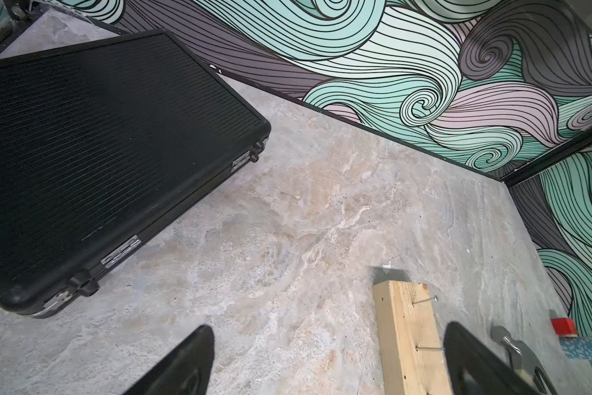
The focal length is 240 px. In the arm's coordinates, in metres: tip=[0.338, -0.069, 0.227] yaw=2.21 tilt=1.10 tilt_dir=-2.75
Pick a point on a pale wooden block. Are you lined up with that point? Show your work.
Pale wooden block: at (415, 370)
Where the gripper would land if lowered vertically: (244, 351)
Gap right in the picture ≈ 0.212 m
Gap up in the picture ≈ -0.019 m
Picture right, in the arm's axes = (cos(yaw), sin(yaw)) = (cos(2.21), sin(2.21)) = (-0.597, 0.803)
Picture up, in the arm's axes = (-sin(yaw), cos(yaw)) = (-0.803, -0.597)
Move = gap right × picture right + gap up × picture up = 0.212 × (-0.597, 0.803) + (-0.019) × (-0.803, -0.597) = (-0.111, 0.182) m
Target = tip + move = (0.338, -0.069) + (-0.111, 0.182) = (0.227, 0.113) m
Length of the move = √((-0.111)² + 0.182²) = 0.213 m
Lined up (within 0.02 m)? 0.213 ≥ 0.02, so no
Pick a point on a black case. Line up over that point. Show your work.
Black case: at (126, 129)
Where the gripper would land if lowered vertically: (244, 351)
Gap right in the picture ≈ -0.172 m
Gap up in the picture ≈ 0.194 m
Picture right, in the arm's axes = (cos(yaw), sin(yaw)) = (cos(2.21), sin(2.21)) = (-0.597, 0.803)
Picture up, in the arm's axes = (-sin(yaw), cos(yaw)) = (-0.803, -0.597)
Move = gap right × picture right + gap up × picture up = -0.172 × (-0.597, 0.803) + 0.194 × (-0.803, -0.597) = (-0.053, -0.254) m
Target = tip + move = (0.338, -0.069) + (-0.053, -0.254) = (0.285, -0.323) m
Length of the move = √((-0.053)² + (-0.254)²) = 0.259 m
Lined up before the move (within 0.02 m)? 0.259 ≥ 0.02, so no
